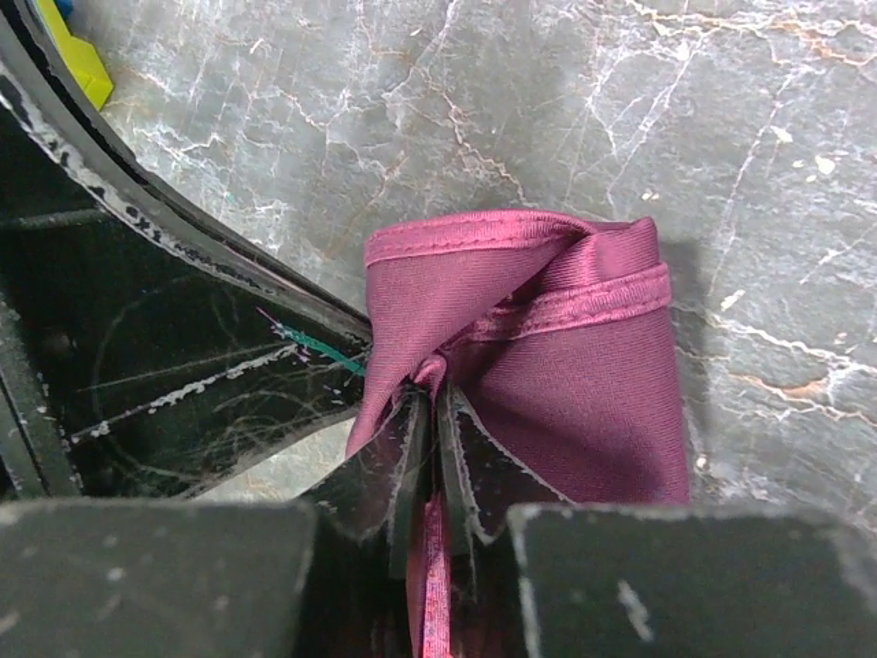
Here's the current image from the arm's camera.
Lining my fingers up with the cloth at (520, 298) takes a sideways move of 19 millimetres to the right.
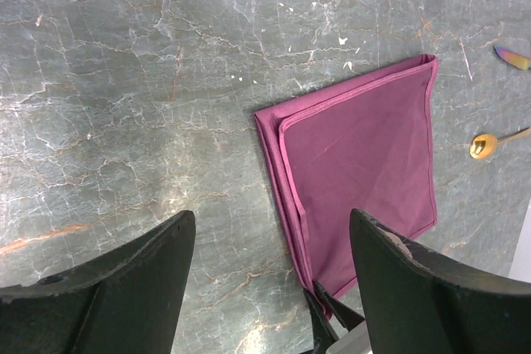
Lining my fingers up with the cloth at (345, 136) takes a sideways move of 76 millimetres to the right.
